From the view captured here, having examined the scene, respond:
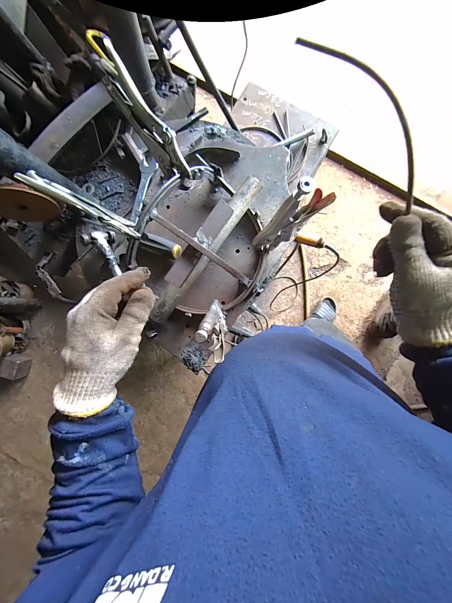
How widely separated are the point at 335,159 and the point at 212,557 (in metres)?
1.533

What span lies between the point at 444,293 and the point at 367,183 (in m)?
1.239

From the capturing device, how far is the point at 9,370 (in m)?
1.297

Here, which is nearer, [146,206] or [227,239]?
[146,206]

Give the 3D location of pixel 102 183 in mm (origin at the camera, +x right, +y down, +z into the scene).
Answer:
(-261, -250, 538)

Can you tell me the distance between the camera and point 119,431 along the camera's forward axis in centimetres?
29.0

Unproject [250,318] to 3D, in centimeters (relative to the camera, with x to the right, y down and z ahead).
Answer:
(12.2, 8.3, 127.4)

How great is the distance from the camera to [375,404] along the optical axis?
220mm

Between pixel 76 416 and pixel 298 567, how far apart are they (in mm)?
226

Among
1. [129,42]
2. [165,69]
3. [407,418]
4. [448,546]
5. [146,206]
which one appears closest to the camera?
[448,546]

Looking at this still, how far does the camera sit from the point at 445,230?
23.9cm

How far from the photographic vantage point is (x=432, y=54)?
1.650 m

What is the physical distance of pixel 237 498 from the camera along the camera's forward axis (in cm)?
18.3

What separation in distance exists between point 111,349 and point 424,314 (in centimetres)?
32.0

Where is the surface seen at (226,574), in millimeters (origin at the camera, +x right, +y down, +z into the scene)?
(0, 154, 143)

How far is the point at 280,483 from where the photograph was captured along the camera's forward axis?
0.184 metres

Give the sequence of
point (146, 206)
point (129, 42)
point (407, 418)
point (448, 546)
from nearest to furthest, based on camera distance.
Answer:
point (448, 546)
point (407, 418)
point (146, 206)
point (129, 42)

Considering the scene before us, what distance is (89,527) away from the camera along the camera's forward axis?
261 millimetres

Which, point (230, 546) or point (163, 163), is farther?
point (163, 163)

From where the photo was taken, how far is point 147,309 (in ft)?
0.970

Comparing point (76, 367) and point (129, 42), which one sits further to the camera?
point (129, 42)

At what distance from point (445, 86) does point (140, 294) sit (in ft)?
7.179

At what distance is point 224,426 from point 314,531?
0.361ft
